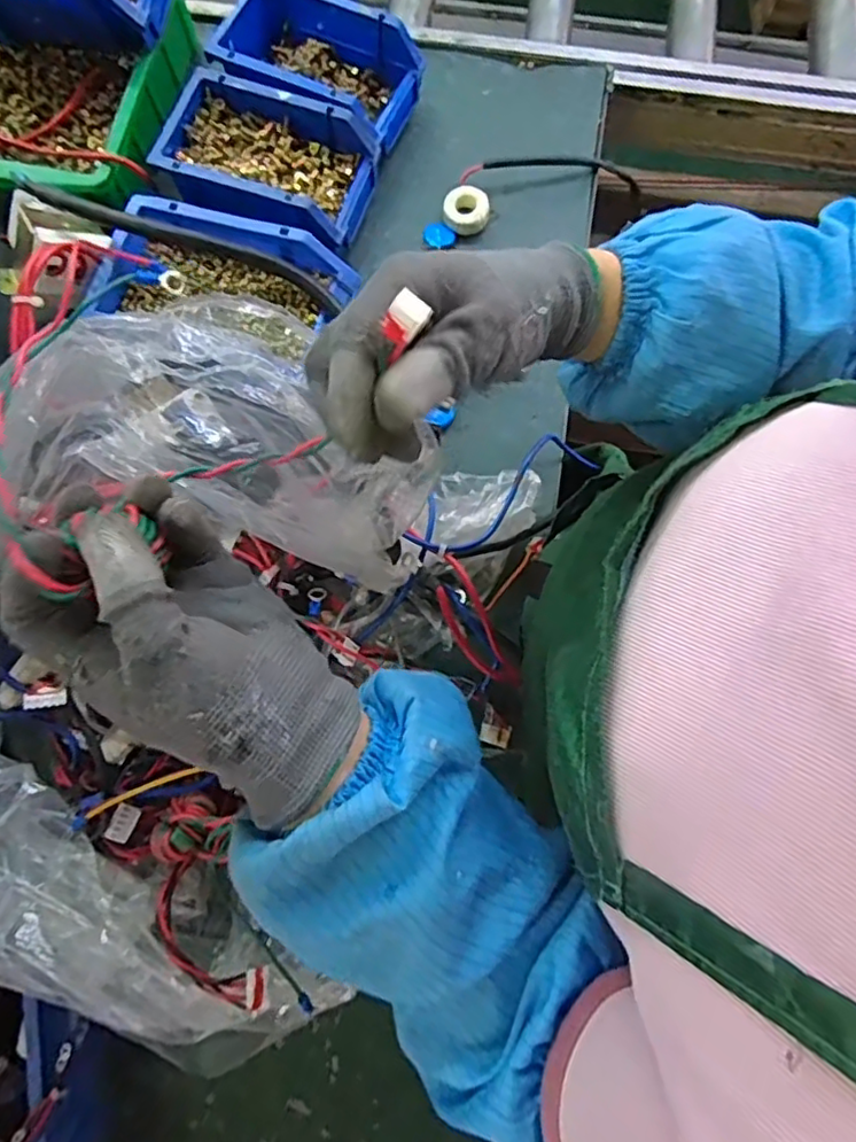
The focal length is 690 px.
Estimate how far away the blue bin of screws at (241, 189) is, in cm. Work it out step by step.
Opposite edges: (165, 123), (373, 192)
Actual size ≈ 18.6 cm
Apparent size = √((373 − 165)² + (192 − 123)²) = 219 px
Depth = focal length × actual size ÷ apparent size = 690 × 18.6 ÷ 219 = 58.6 cm
